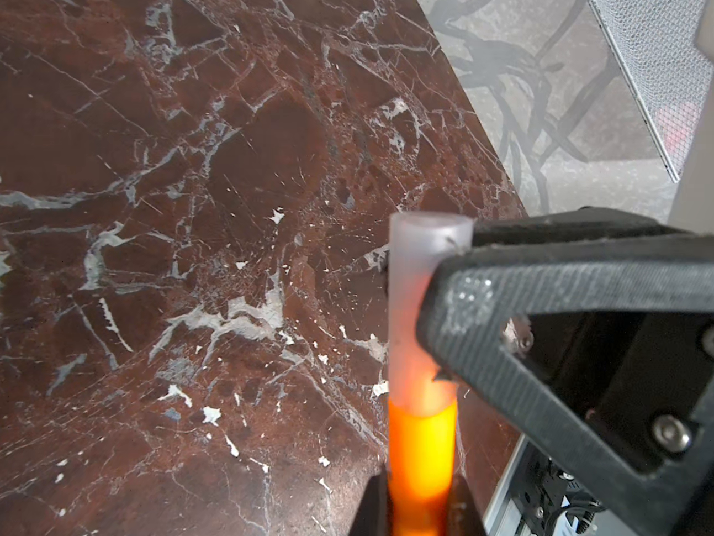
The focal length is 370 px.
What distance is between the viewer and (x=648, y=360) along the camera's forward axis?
76 mm

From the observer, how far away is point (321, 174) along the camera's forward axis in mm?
352

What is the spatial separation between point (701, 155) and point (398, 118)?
1.248 feet

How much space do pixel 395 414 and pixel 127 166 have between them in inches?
10.15

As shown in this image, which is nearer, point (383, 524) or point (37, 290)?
point (383, 524)

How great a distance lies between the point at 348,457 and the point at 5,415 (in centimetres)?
18.5

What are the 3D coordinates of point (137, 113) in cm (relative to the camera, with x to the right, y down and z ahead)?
(-14.2, -9.6, 28.0)

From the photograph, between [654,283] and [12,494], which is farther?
[12,494]

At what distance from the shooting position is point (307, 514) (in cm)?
24.8

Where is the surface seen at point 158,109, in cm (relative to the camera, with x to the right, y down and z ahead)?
(-13.3, -10.2, 28.9)

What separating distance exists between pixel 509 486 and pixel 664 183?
46.2 centimetres

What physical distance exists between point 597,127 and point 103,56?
586 millimetres

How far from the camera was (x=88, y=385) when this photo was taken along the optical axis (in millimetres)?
217

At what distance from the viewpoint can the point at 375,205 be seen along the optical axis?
378 mm

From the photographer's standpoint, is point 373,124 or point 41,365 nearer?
point 41,365

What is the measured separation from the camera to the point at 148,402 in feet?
0.746

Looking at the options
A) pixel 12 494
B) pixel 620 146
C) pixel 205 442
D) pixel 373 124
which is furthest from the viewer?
pixel 620 146

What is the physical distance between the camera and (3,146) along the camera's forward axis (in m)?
0.235

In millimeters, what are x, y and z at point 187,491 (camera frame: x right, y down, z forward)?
(-92, 117, 221)

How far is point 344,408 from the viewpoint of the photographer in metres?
0.287

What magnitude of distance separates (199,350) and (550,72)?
59.1 cm

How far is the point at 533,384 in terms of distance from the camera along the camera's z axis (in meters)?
0.065

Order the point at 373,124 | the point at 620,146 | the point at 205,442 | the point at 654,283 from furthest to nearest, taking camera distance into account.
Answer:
1. the point at 620,146
2. the point at 373,124
3. the point at 205,442
4. the point at 654,283
